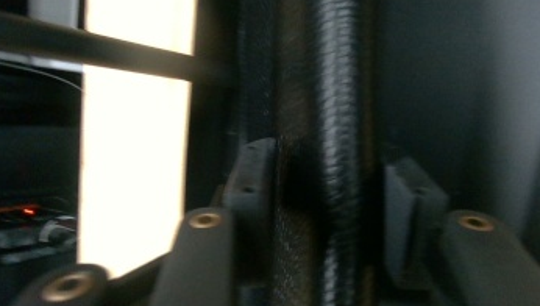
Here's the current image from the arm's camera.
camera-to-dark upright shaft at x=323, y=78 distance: 9.4 cm
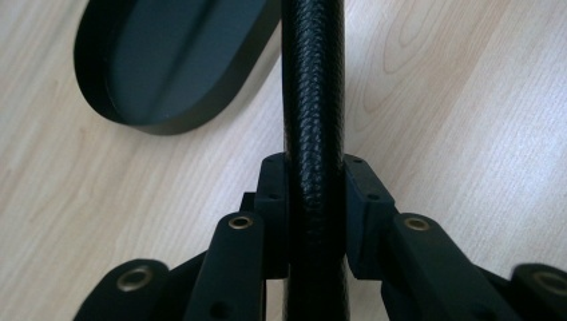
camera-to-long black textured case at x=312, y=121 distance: 8.9 cm
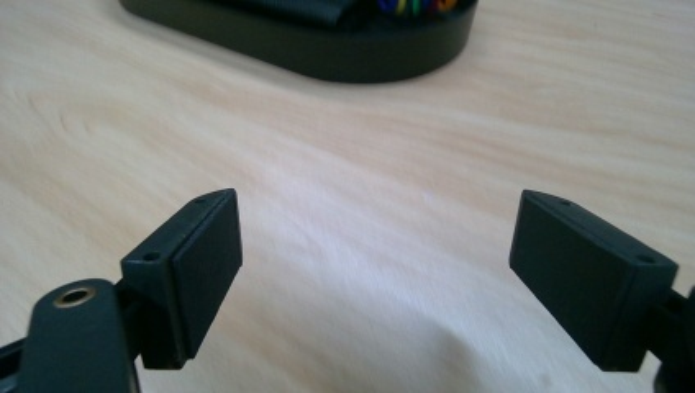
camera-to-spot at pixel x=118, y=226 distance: 14.9 cm
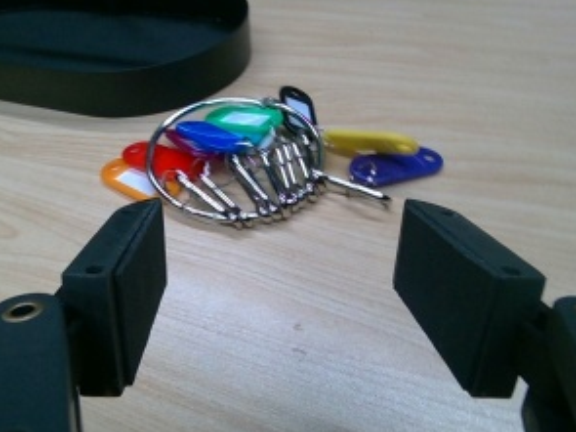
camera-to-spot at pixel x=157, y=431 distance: 12.8 cm
